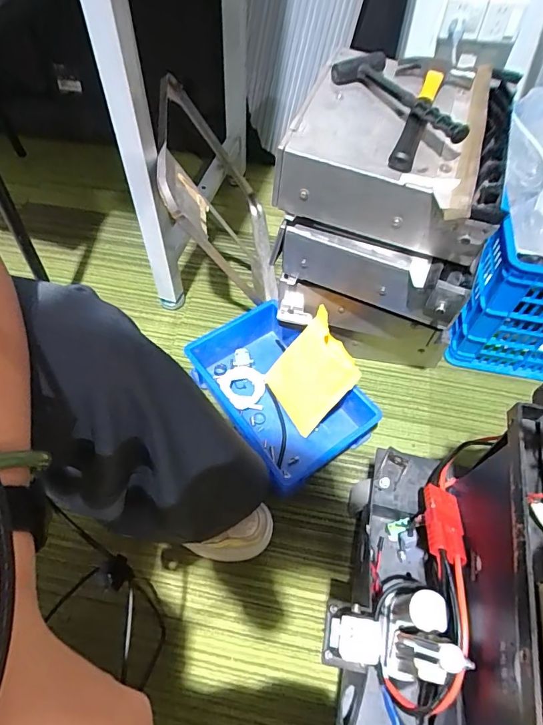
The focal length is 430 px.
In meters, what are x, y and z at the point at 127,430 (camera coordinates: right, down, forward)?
(-0.105, 0.050, 0.315)

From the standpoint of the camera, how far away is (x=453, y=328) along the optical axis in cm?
80.9

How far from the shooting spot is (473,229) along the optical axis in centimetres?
49.2

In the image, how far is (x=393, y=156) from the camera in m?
0.495

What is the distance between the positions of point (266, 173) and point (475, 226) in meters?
0.899

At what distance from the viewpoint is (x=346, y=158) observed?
1.629 feet

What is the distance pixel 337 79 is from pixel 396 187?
0.237m

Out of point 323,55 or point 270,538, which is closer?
point 270,538

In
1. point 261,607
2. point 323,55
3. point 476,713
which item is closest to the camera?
point 476,713

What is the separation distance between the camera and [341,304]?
2.272 ft

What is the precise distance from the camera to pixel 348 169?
1.639 feet

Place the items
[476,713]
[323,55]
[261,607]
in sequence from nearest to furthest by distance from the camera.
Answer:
1. [476,713]
2. [261,607]
3. [323,55]

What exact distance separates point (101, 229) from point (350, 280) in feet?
2.449

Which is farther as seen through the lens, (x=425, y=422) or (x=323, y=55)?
(x=323, y=55)

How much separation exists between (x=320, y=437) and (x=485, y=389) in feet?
1.102

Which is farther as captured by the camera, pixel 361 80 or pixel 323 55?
pixel 323 55

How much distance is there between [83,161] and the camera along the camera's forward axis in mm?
1245

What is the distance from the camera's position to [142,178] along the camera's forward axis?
652mm

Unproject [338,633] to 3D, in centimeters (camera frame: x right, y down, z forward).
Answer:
(6.5, 26.2, 41.7)

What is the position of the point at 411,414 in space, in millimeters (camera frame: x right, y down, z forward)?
(256, 95, 789)

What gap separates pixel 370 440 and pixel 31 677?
0.665 metres

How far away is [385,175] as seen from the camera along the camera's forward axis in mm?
502

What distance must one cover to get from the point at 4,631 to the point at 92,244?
3.499 ft
